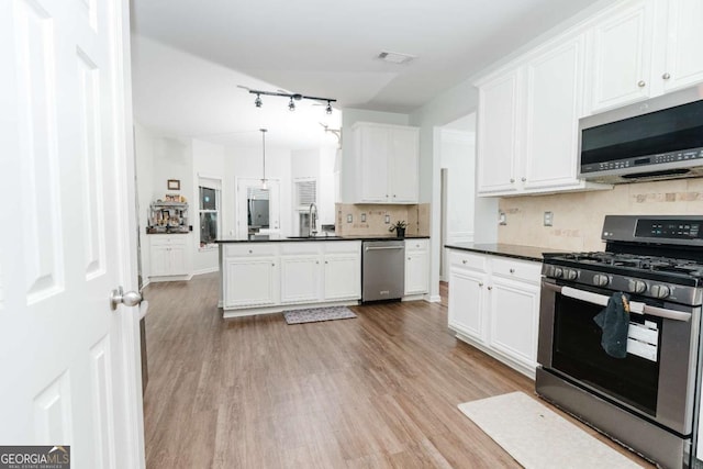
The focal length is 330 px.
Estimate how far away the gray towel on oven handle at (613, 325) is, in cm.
170.7
